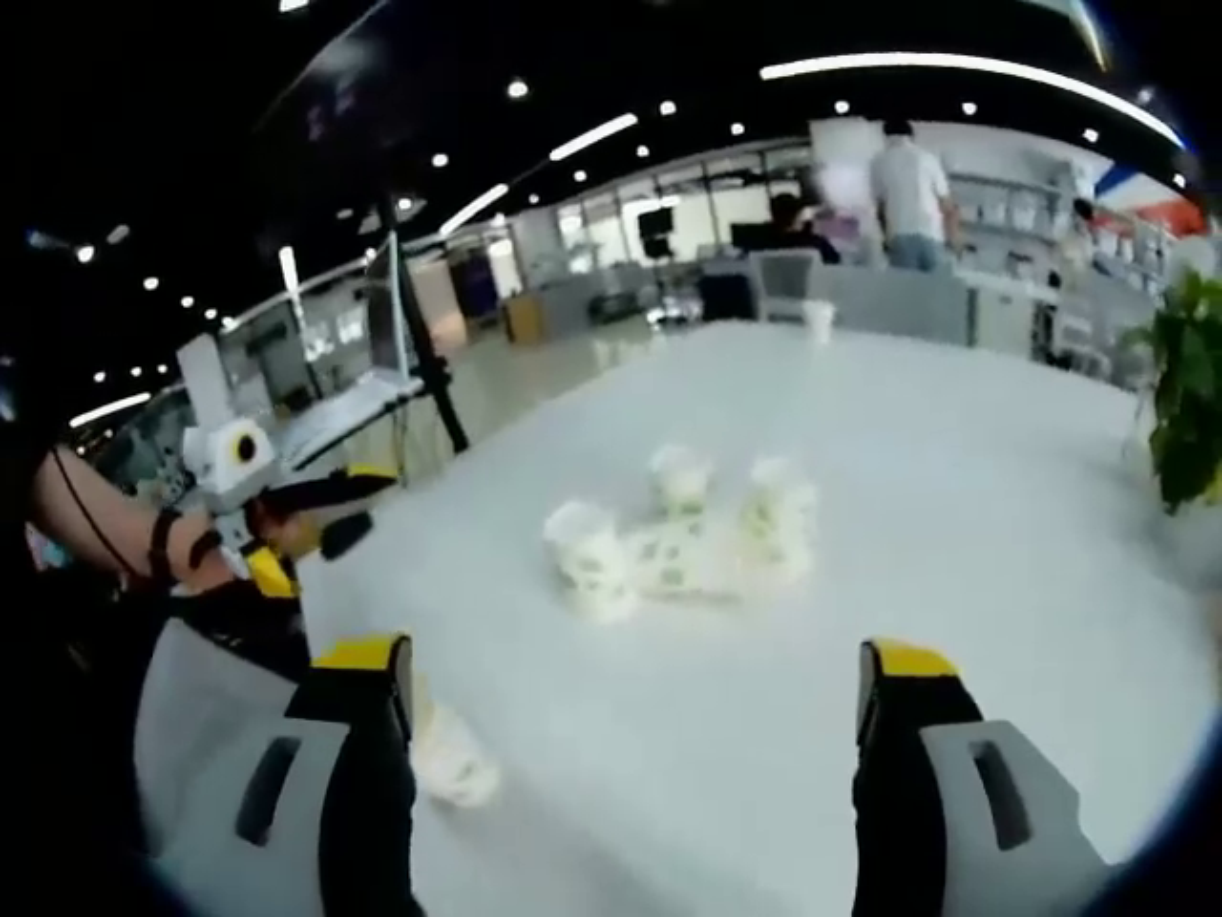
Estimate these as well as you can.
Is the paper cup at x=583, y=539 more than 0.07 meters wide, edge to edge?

No.

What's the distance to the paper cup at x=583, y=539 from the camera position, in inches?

Around 11.1 inches.

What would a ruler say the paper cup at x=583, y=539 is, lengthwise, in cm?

Around 10.0 centimeters.

